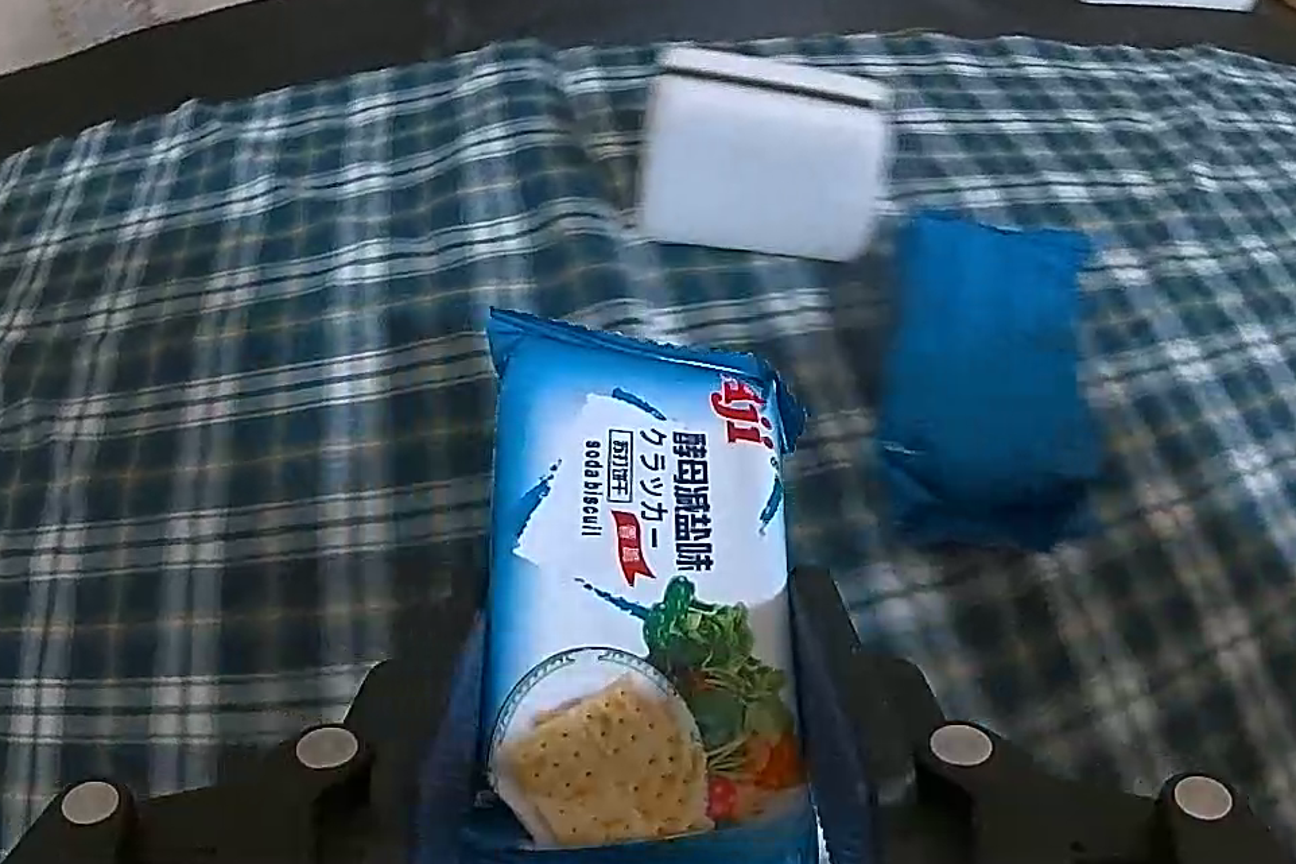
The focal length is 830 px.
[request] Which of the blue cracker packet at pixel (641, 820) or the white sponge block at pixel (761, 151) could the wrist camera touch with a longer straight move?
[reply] the white sponge block
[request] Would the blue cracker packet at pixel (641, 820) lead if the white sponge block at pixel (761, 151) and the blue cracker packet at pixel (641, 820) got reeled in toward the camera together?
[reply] yes
